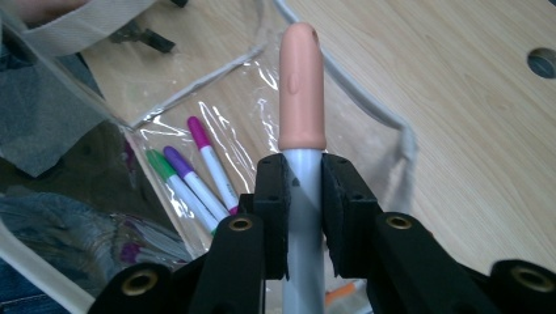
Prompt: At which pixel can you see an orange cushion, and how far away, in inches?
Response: I can't tell, because I don't see any orange cushion.

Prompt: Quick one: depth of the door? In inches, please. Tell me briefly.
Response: No door in view, so I can't say.

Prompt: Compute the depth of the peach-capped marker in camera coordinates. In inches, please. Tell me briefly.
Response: The depth of the peach-capped marker is 5in.

